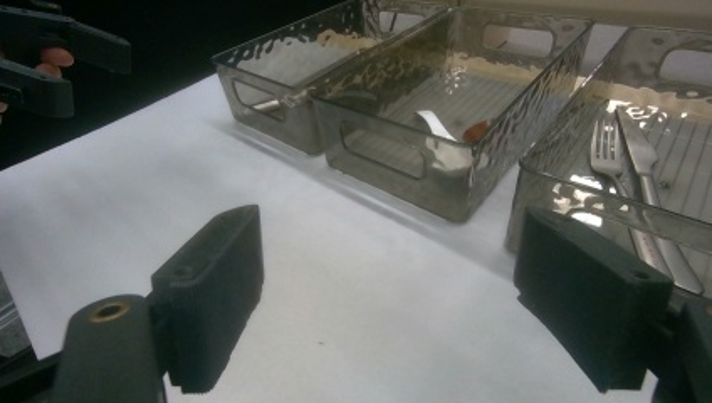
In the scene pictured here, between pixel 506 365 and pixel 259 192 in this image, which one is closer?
pixel 506 365

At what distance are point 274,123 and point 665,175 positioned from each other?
0.359m

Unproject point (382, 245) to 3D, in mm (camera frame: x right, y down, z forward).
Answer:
(20, 34, 281)

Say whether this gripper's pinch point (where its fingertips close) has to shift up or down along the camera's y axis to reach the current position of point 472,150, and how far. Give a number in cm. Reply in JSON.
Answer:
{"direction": "up", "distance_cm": 4.0}

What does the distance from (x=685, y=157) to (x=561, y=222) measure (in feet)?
1.089

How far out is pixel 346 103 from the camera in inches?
14.20

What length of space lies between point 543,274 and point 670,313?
24 mm

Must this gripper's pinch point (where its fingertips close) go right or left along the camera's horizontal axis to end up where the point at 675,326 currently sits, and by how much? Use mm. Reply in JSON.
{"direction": "right", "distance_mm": 45}

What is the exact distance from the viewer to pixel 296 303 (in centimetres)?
25.4

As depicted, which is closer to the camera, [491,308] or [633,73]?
[491,308]

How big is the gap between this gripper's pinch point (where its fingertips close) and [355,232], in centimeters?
18.3

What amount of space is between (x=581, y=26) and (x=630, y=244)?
0.915ft

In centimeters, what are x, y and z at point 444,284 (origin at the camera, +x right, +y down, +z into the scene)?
(6.1, 5.7, 25.0)

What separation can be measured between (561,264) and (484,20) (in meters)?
0.434

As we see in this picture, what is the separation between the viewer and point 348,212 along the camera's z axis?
313 millimetres

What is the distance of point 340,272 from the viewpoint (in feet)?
0.879

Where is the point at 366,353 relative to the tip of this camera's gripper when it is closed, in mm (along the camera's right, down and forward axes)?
(-2, 86, 109)

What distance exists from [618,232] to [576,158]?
147mm

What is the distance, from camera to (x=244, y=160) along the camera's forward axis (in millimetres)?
390

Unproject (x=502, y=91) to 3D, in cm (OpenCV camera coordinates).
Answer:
(17.2, -12.9, 42.6)

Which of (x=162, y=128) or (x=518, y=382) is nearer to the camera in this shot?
(x=518, y=382)

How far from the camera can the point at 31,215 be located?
361mm

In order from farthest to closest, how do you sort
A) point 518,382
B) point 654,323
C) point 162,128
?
1. point 162,128
2. point 518,382
3. point 654,323

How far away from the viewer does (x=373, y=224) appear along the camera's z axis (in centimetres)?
29.9

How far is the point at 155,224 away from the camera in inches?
13.07

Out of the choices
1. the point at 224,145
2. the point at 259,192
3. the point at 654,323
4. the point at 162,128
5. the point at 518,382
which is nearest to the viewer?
the point at 654,323

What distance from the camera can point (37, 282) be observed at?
29.5cm
